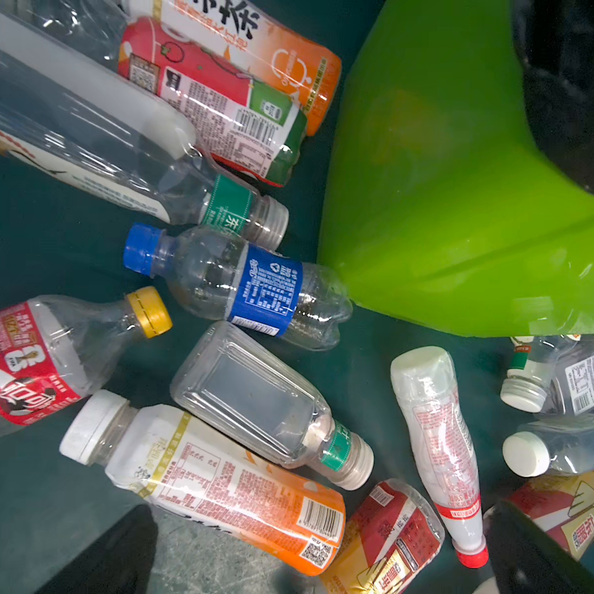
Input: How far off are the gripper fingertips from the blue-cap bottle at (237, 287)? Give it in centimeters. Answer in JSON.
Output: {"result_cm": 15.2}
Input: How far off are the gripper fingertips from the yellow-cap bottle at (21, 360)? Give it in centimeters. Answer in JSON.
Output: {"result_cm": 17.4}
